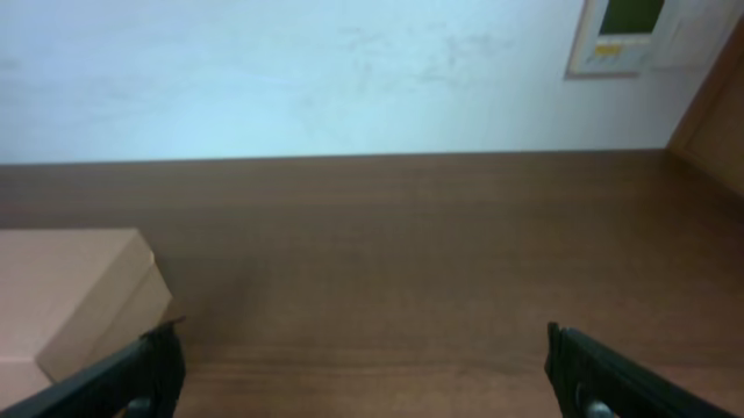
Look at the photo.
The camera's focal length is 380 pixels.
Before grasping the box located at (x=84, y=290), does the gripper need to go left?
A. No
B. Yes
B
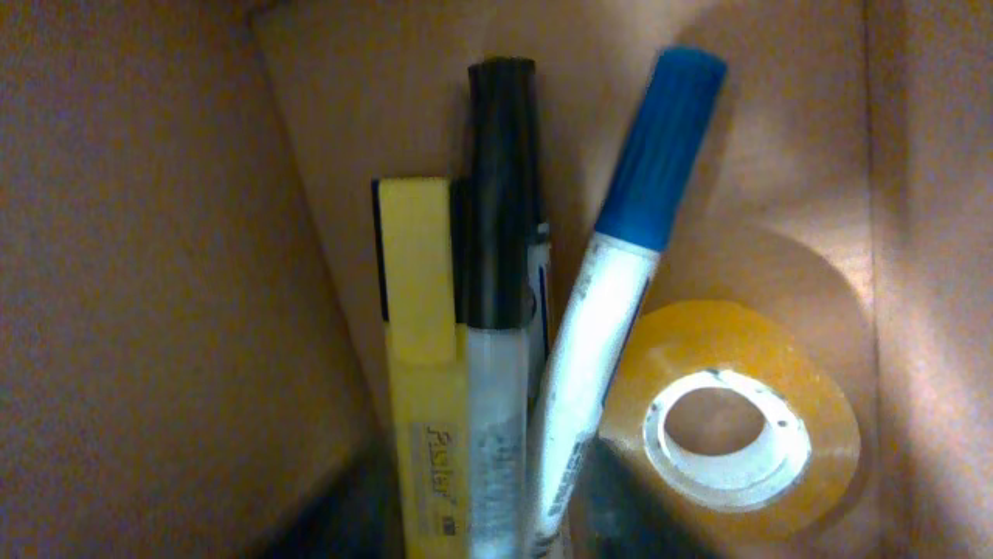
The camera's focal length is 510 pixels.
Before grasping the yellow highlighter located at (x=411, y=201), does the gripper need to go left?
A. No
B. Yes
B
